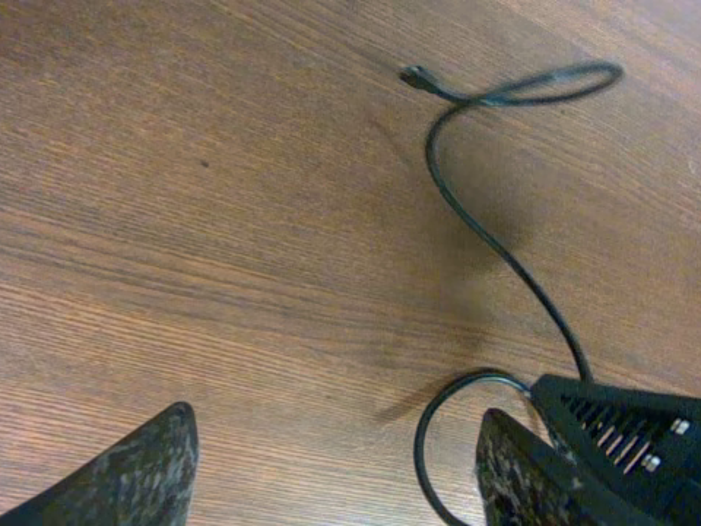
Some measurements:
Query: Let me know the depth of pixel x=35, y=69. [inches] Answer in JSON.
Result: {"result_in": 9.3}
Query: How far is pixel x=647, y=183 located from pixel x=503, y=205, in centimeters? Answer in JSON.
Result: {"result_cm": 14.7}
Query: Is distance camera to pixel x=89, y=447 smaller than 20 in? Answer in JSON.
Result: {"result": true}
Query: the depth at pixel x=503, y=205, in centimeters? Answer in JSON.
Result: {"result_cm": 32.8}
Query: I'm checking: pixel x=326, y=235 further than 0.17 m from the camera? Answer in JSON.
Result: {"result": true}
